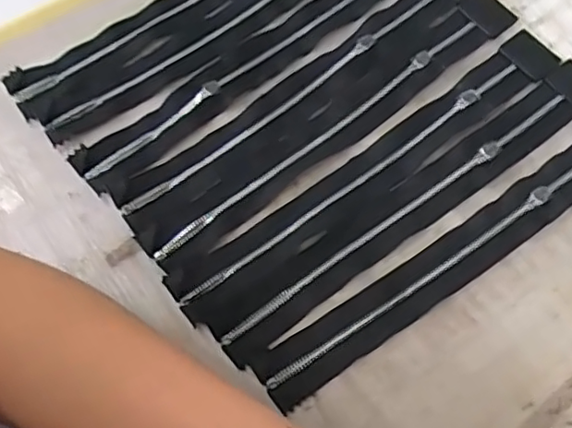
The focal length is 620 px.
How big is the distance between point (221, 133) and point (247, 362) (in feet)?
0.482

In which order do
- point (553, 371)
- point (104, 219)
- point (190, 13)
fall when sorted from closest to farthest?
1. point (553, 371)
2. point (104, 219)
3. point (190, 13)

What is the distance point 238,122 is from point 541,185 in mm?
195

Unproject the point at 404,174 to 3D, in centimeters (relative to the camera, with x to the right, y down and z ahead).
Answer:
(7.5, -2.5, 38.6)

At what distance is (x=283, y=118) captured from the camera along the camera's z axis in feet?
1.327

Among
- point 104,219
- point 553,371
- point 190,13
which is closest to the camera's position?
point 553,371

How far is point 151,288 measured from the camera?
14.35 inches

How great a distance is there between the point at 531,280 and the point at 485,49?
161 millimetres

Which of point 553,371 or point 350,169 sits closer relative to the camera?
point 553,371

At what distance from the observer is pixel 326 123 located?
401 mm

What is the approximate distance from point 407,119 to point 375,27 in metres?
0.074

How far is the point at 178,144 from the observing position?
40.1 centimetres

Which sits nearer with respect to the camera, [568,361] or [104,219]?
[568,361]

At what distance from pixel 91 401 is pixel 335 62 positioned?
0.873ft

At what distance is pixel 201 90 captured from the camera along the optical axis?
40.7cm

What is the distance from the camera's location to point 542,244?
36.6 cm

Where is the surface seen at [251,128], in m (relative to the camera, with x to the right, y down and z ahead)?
(-0.022, -0.056, 0.402)

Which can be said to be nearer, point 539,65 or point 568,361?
point 568,361

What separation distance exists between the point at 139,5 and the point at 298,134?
15.2cm

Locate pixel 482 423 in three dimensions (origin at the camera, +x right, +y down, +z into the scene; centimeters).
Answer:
(10.7, 11.4, 33.4)

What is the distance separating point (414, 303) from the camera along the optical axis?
1.170 feet

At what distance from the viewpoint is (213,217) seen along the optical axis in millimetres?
379

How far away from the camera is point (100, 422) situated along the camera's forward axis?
0.856 ft
